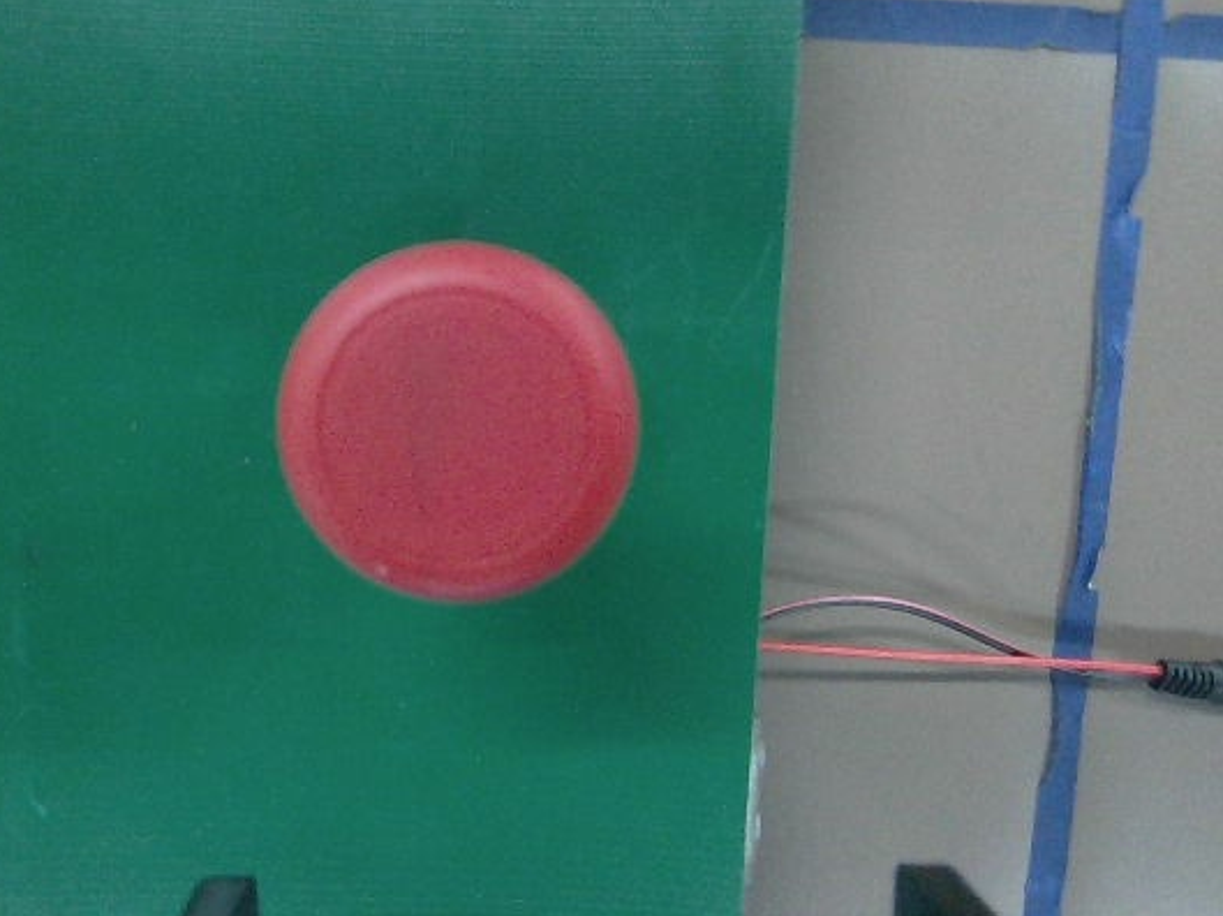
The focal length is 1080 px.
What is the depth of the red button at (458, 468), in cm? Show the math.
Real size ≈ 5.4 cm
Endpoints: (458, 244), (458, 600)
Size in pixels = 600 − 244 = 356 px
Distance from the camera = focal length × real size ÷ size in pixels = 1080 × 5.4 ÷ 356 = 16.4 cm
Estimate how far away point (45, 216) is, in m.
0.177
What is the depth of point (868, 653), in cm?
25.5
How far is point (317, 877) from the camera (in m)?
0.196
